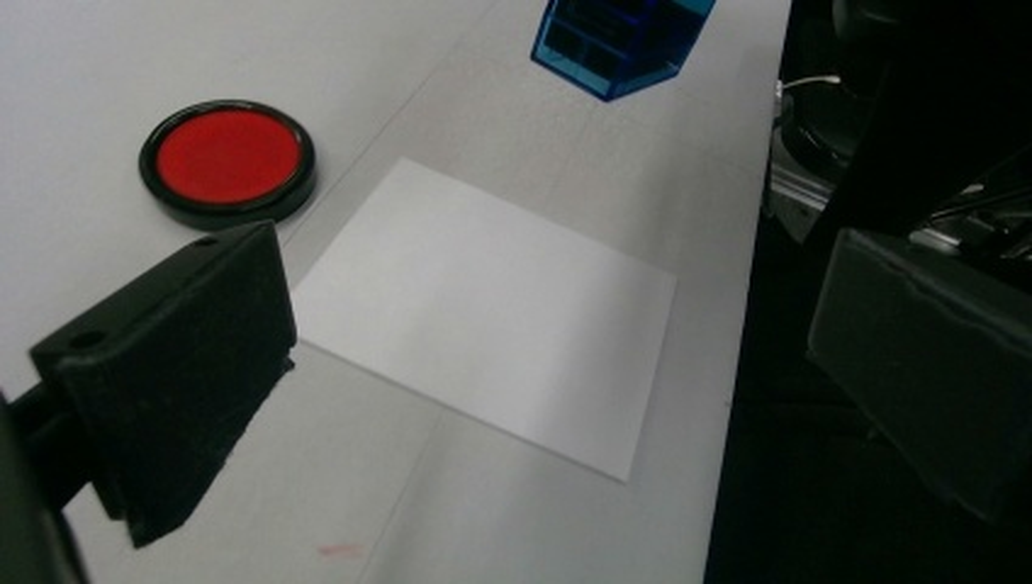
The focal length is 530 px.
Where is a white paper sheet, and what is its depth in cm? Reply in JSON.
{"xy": [468, 298], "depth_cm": 22.5}
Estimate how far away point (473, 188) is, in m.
0.259
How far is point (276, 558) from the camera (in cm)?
16.3
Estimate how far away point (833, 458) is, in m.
0.213
